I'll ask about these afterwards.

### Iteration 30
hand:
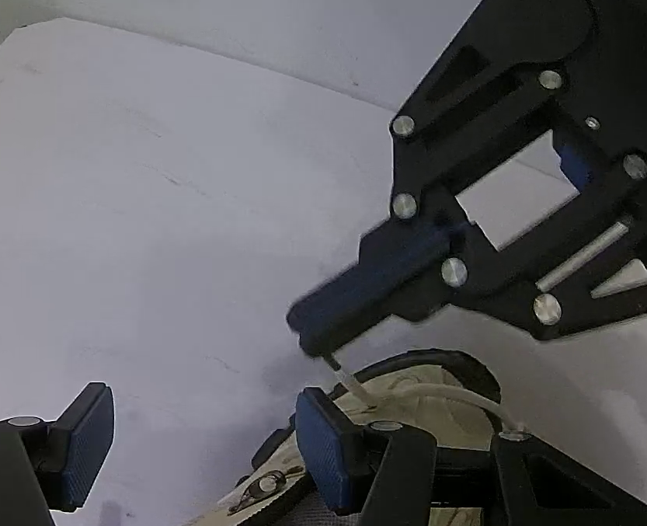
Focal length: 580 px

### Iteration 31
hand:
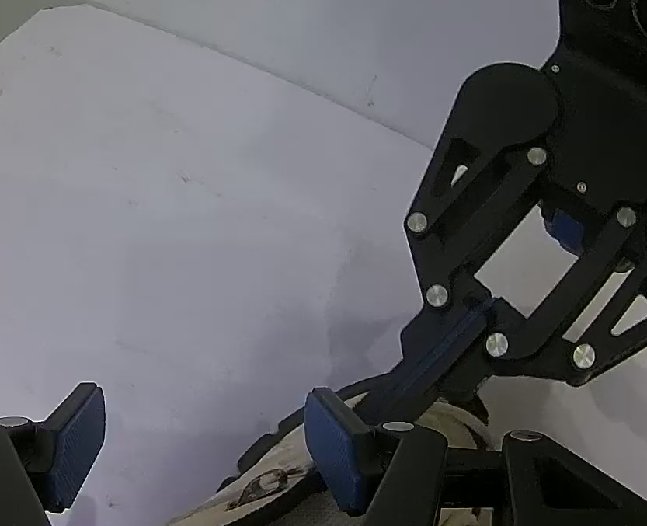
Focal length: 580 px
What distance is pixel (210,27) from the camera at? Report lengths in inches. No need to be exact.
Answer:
18 inches
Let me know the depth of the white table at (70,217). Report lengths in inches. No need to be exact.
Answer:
11 inches
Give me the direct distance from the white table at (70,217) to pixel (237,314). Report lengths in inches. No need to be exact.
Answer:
4 inches
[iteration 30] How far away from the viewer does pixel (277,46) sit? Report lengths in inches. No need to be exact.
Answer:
18 inches
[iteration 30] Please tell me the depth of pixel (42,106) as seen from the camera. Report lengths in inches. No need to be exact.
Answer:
13 inches
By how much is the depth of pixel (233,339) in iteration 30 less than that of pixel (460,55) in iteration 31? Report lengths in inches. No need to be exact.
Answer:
7 inches
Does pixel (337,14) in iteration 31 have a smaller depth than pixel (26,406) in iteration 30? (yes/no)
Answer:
no
